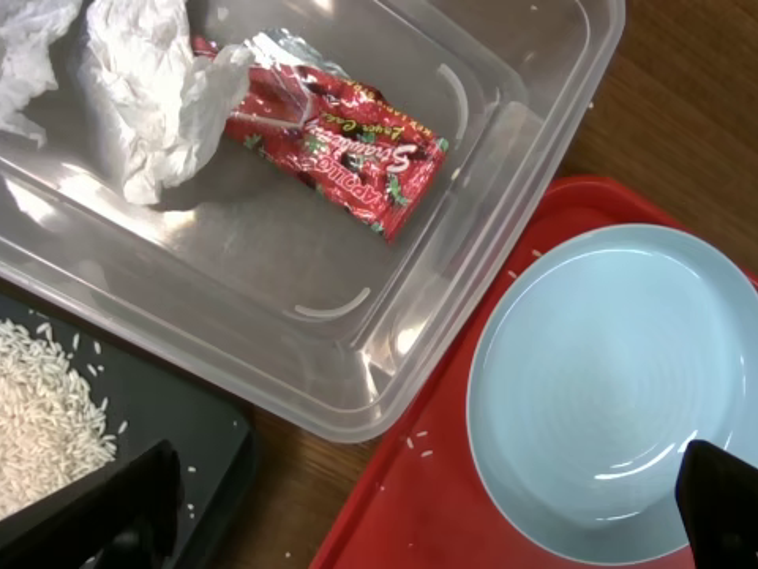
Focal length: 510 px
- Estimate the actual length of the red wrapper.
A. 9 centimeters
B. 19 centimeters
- A
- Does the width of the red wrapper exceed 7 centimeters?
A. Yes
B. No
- B
